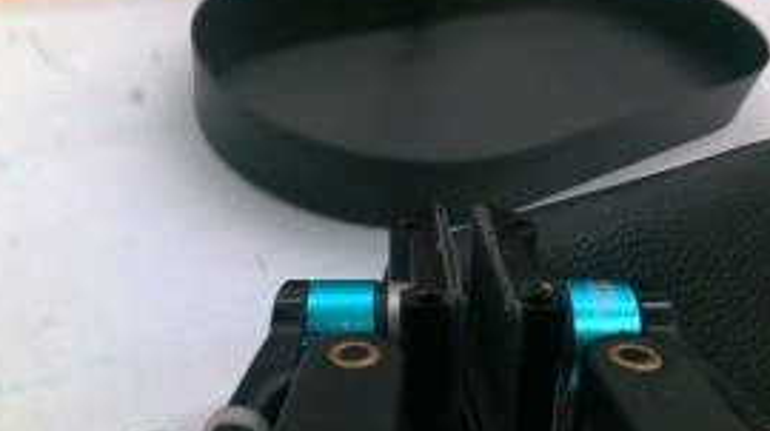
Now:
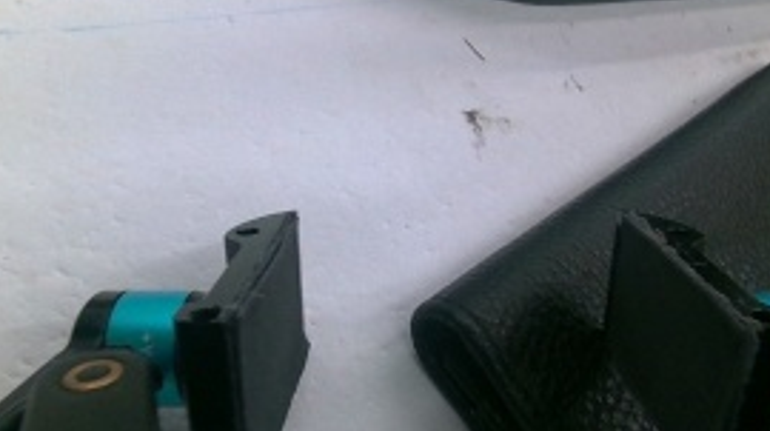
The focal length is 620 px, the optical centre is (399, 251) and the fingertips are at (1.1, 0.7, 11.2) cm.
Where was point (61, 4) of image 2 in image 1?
[91, 343]
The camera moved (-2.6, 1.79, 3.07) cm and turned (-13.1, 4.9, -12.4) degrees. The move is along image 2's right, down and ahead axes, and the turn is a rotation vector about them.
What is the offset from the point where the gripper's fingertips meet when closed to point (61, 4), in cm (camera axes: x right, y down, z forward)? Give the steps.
Match in image 1: (91, 343)
Lens distortion: small
With the camera's turn undone = (91, 343) rotated by (13.1, -4.9, 12.4) degrees = (23, 125)
Shift in y = 125 - 4 = 121 px
Pixels from centre = 125 - 251 = -126 px
Depth = (focal length * move down - pixels from centre * move ahead) / shift = (620 * 1.79 - (-126) * 3.07) / 121 = (1109.8 - (-386.82)) / 121 = 1496.62 / 121 = 12.4 cm
Right of the camera = (x - centre x) * depth / focal length = (61 - 399) * 12.4 / 620 = -6.8 cm
Down from the camera = (y - centre y) * depth / focal length = (4 - 251) * 12.4 / 620 = -4.9 cm
Offset = (right, down, depth) - fingertips = (-6.8, -4.9, 12.4) - (1.1, 0.7, 11.2) = (-7.9, -5.6, 1.2) cm
Would the fingertips close on that exact spot? no
